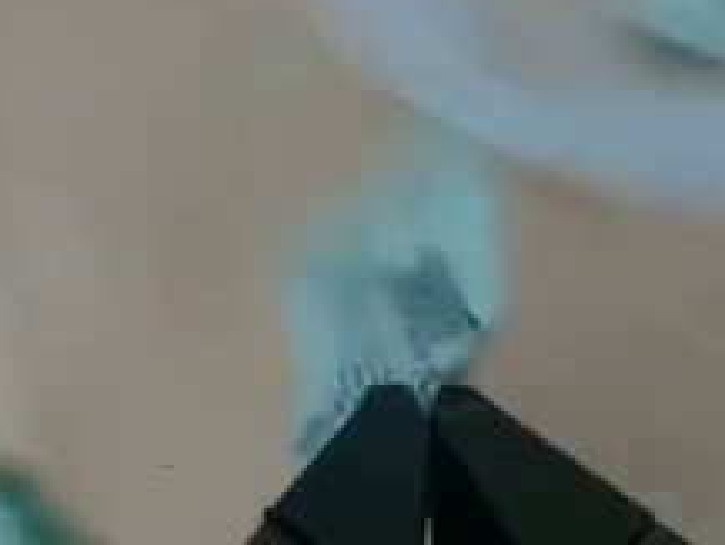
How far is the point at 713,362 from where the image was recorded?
0.153m

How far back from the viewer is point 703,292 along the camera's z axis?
0.158 meters

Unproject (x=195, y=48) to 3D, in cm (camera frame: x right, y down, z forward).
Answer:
(-3.8, -5.1, 24.5)

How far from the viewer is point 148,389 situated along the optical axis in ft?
0.691

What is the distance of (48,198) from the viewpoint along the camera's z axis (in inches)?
9.94

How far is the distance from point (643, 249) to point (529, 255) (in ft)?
0.062

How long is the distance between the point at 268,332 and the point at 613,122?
0.235 feet

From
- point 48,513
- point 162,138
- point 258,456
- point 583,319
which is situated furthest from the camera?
point 162,138

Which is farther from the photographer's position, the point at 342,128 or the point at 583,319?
the point at 342,128

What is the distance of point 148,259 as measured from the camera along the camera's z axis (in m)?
0.225

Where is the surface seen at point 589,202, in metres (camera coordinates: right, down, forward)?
(0.036, -0.011, 0.173)

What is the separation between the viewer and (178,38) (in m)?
0.250

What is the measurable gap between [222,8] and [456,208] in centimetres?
9.1

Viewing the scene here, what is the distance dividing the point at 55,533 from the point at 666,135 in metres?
0.133

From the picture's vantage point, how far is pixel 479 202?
0.607 feet

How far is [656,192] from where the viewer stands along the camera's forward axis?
16.7 cm

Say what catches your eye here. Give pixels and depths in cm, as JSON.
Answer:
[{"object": "pale green packet", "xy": [389, 299], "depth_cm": 18.7}]
